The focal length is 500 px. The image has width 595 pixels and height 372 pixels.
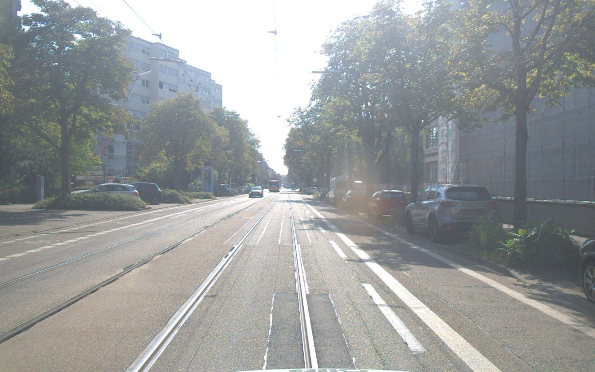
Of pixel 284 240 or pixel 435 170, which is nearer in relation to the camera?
pixel 284 240

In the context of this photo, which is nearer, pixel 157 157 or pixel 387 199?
pixel 387 199

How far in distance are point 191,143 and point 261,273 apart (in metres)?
47.0

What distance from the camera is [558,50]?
11043 mm

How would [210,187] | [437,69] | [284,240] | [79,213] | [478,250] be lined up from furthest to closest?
[210,187] > [79,213] > [437,69] > [284,240] > [478,250]

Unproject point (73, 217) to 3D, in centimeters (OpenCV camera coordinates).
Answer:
(-1028, 146, 2252)

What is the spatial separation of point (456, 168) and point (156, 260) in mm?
41262

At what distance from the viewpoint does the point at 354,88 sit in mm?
28814

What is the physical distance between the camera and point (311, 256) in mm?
10811

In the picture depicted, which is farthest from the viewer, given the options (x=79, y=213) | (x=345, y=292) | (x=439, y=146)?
(x=439, y=146)

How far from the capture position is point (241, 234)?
49.8 ft

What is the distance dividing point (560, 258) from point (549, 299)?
2385 millimetres

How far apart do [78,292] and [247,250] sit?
486cm

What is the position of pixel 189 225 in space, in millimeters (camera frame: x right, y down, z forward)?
(-4135, 1493, 18303)

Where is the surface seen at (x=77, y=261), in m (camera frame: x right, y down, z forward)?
(-4.45, 1.48, 9.90)

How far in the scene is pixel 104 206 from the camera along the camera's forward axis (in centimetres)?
2764

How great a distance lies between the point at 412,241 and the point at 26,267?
10.2 metres

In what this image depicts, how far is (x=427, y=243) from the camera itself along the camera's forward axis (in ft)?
47.3

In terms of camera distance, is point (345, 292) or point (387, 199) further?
point (387, 199)

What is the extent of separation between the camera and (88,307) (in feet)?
20.1

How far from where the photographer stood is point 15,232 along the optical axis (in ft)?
51.1

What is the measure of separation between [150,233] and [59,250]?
13.3 feet

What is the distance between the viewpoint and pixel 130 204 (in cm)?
2821
